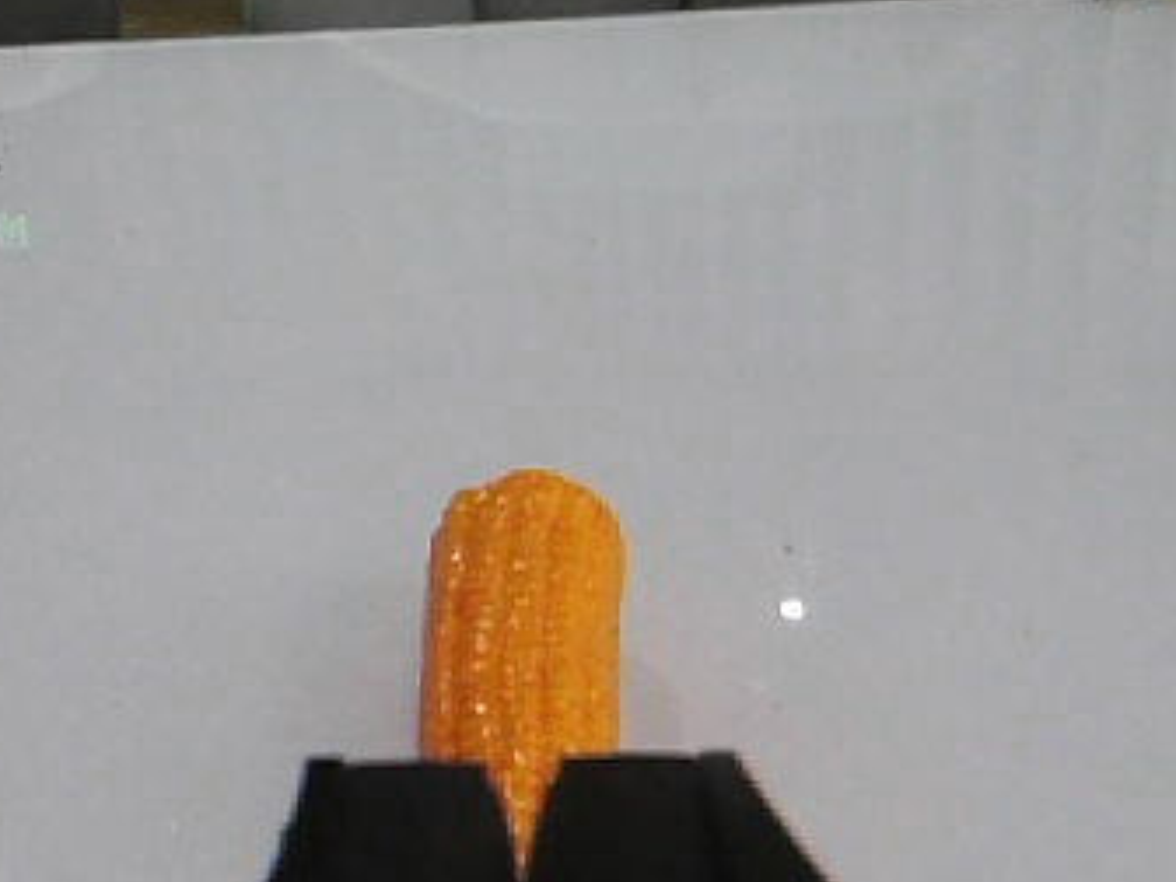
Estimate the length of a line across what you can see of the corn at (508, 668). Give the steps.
Actual size ~ 4.2 cm
Endpoints: (425, 664), (621, 674)
Size in pixels = sqrt((621 - 425)**2 + (674 - 664)**2) = 196 px
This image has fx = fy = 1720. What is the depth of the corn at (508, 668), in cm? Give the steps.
Depth = focal length * actual size / size in pixels = 1720 * 4.2 / 196 = 36.9 cm
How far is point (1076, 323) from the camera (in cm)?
55.7
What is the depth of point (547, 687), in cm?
34.8
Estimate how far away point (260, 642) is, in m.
0.434
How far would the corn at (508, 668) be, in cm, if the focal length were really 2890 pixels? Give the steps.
Depth = focal length * actual size / size in pixels = 2890 * 4.2 / 196 = 61.9 cm
